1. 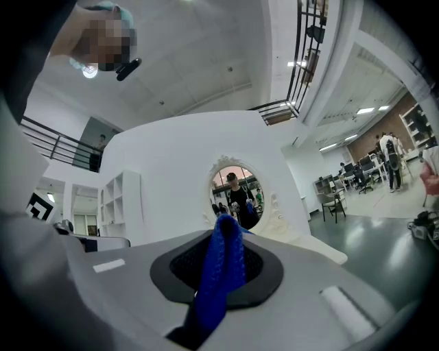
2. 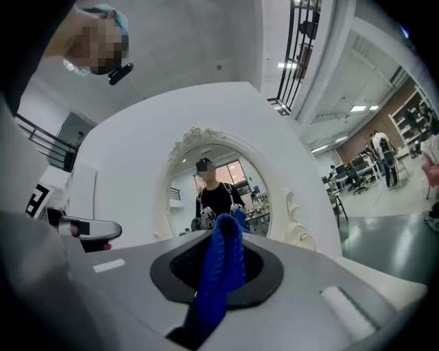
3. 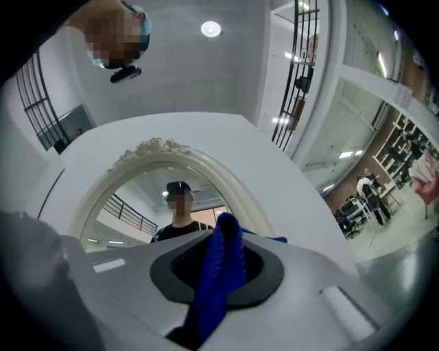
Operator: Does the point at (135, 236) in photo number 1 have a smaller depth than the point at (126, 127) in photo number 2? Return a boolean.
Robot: false
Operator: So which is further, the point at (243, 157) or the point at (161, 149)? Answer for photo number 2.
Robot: the point at (161, 149)
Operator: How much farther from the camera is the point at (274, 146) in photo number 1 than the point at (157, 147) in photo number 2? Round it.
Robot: 1 foot
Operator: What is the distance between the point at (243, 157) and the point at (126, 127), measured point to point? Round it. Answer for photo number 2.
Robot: ~4 feet
